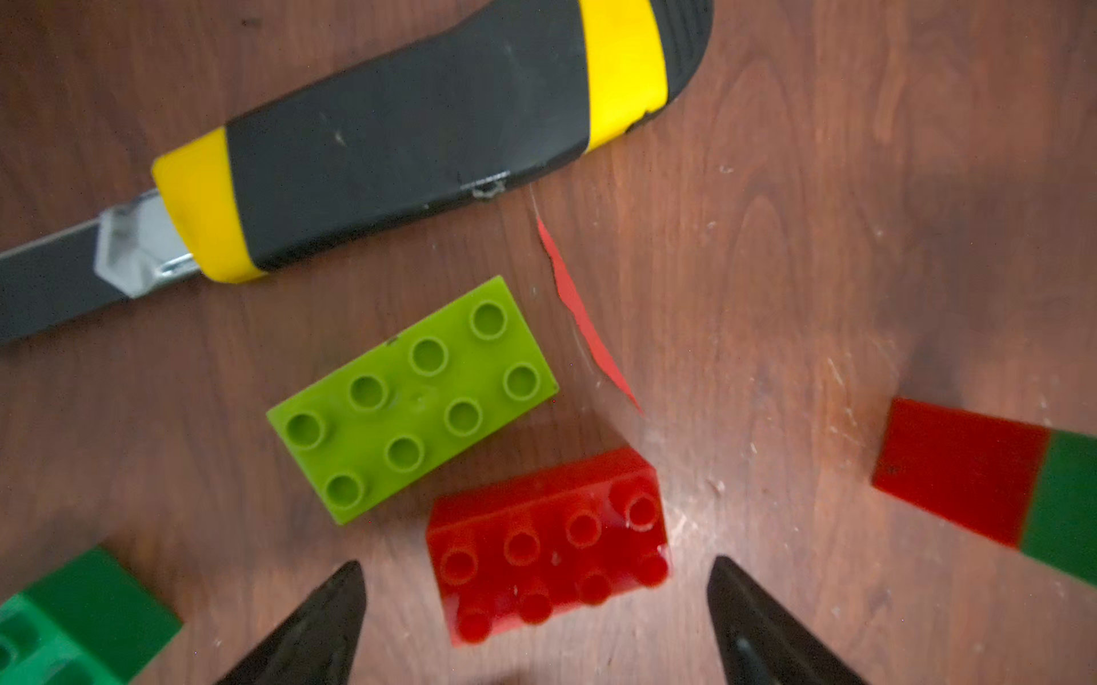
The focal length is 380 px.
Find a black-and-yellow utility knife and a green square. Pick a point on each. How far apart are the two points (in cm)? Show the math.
Black-and-yellow utility knife: pixel (474, 110), depth ≈ 9.4 cm
Green square: pixel (440, 386), depth ≈ 9.6 cm
Difference in the image plane ≈ 6.4 cm
Depth difference = 9.6 - 9.4 = 0.2 cm
Total distance = √(difference in the image plane² + depth difference²) = √(6.4² + 0.2²) = 6.4 cm
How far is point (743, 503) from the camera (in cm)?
13.3
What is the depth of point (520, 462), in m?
0.121
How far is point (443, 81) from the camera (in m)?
0.092
